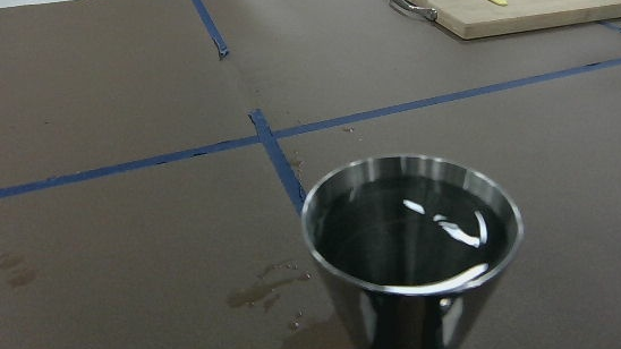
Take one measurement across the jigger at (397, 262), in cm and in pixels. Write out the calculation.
Real size ≈ 5.4 cm
Edges: (315, 262), (509, 262)
Apparent size = 509 − 315 = 194 px
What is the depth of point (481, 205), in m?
0.17
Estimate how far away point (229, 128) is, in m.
0.39
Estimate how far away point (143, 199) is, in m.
0.31
